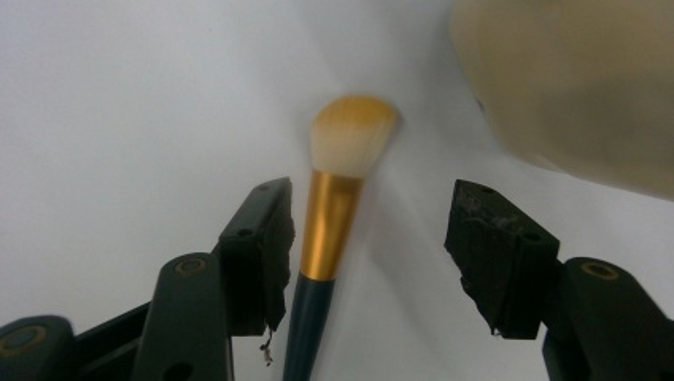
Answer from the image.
(1) For this image, determine the depth of the cup located at <574, 88>. (in centimetres) No need to be exact.
Solution: Around 9 cm.
(2) Can you see whether the brush located at <334, 215> or pixel <514, 364> is farther from the camera?
Solution: Pixel <514, 364> lies farther out.
(3) From the camera, how far is pixel <412, 297>, in centimetres? No need to be exact.
Solution: Around 17 cm.
(4) How far is pixel <131, 237> from me, looking through this camera, in centimetres? No need to be exact.
Solution: About 16 cm from the camera.
(5) how much deeper in the frame is pixel <360, 280> than pixel <536, 280>
(in centimetres) No need to be exact.
Solution: By about 10 cm.
(6) Would you say pixel <323, 92> lies more than 30 cm from where the camera is? Return a boolean.
Solution: False
